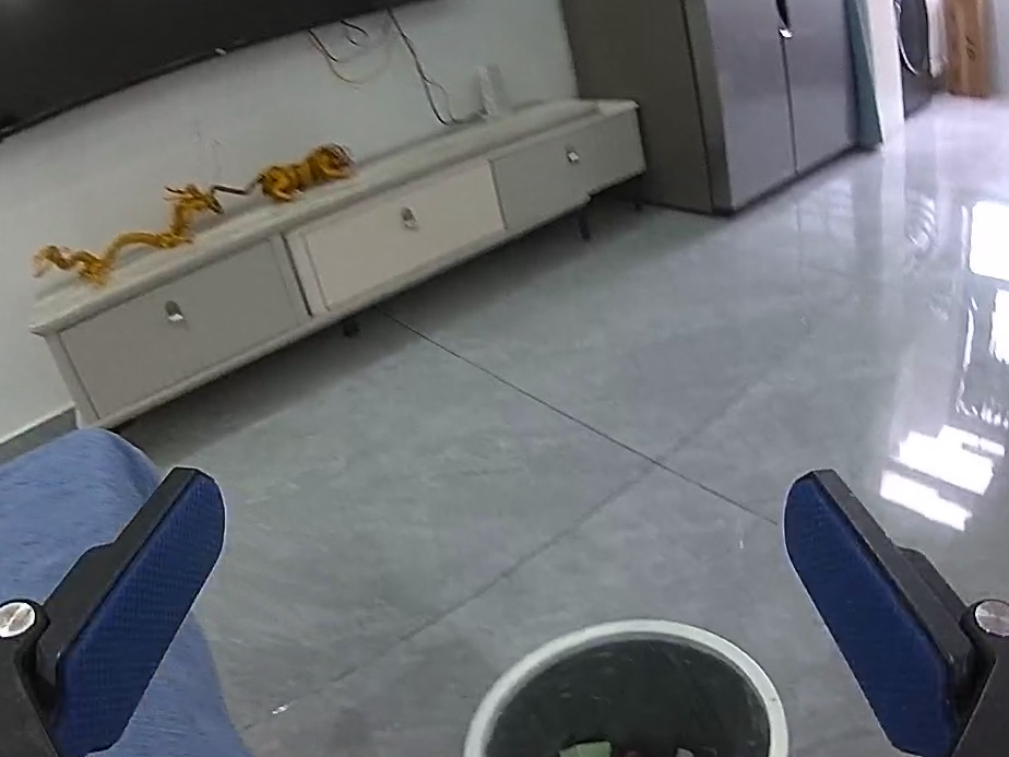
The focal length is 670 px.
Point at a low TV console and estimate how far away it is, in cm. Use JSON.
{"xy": [270, 275], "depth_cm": 151.8}
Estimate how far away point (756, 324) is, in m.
1.461
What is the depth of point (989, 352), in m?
1.124
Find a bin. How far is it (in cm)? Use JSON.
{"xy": [639, 685], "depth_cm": 53.0}
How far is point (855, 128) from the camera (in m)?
2.356
